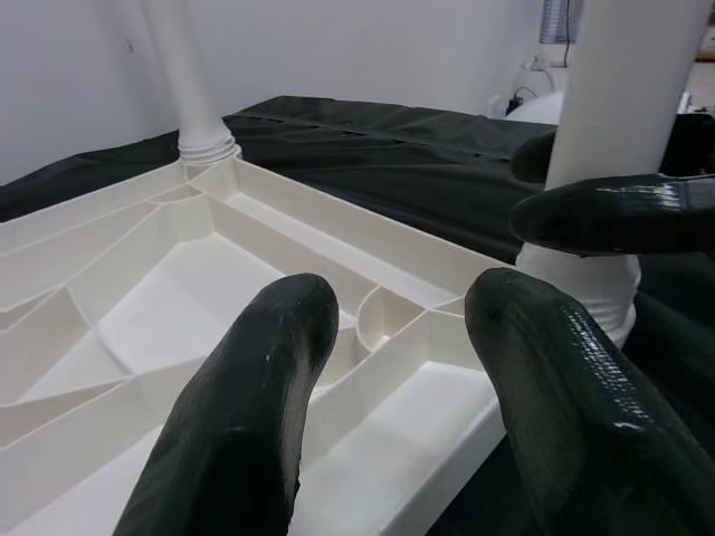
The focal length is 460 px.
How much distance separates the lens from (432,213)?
351mm

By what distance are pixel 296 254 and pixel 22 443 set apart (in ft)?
0.53

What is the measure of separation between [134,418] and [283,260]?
0.13 m

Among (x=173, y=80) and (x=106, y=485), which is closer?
(x=106, y=485)

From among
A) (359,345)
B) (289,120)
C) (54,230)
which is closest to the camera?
(359,345)

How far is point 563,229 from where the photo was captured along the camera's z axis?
0.511ft

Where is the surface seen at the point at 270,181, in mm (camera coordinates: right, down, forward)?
(-70, -68, 353)

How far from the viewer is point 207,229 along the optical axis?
342 mm

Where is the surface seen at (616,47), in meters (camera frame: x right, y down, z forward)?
(0.086, -0.074, 0.148)

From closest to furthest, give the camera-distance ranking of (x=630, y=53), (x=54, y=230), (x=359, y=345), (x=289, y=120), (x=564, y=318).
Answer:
(x=564, y=318) < (x=630, y=53) < (x=359, y=345) < (x=54, y=230) < (x=289, y=120)

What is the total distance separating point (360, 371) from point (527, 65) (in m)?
1.33

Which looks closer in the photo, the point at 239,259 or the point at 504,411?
the point at 504,411

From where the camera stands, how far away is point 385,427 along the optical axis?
0.606ft

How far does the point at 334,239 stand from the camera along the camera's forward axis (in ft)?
1.03

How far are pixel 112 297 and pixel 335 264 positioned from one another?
0.14 meters

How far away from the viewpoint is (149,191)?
1.171ft

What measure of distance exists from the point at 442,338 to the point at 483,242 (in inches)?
4.89

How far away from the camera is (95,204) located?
0.33m

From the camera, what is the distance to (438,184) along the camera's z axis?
39.3 cm

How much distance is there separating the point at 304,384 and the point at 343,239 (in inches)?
9.22

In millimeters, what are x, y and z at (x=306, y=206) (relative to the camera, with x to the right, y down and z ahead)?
(-39, -45, 328)

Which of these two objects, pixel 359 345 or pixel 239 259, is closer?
pixel 359 345

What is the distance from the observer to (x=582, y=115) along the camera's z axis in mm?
163
